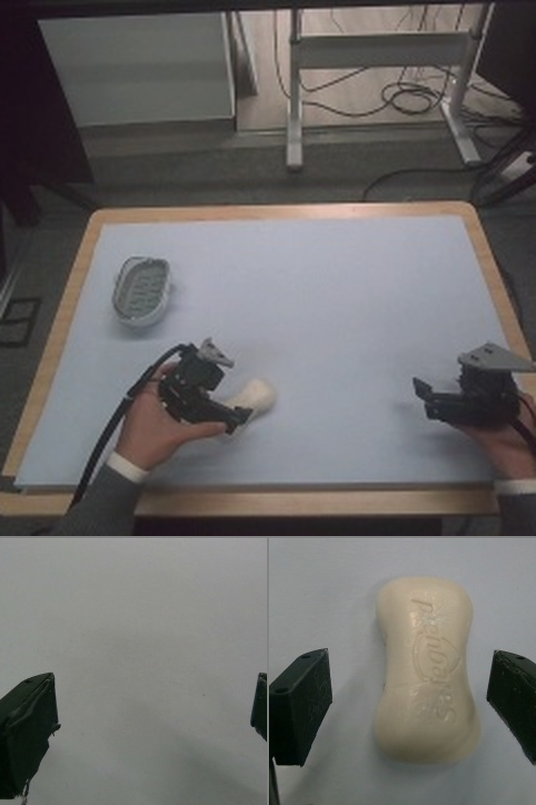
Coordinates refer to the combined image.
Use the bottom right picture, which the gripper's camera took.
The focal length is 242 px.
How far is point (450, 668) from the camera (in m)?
0.109
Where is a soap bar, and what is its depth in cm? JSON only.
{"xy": [425, 668], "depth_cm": 10.7}
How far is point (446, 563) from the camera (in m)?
0.156
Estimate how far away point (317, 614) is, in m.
0.139
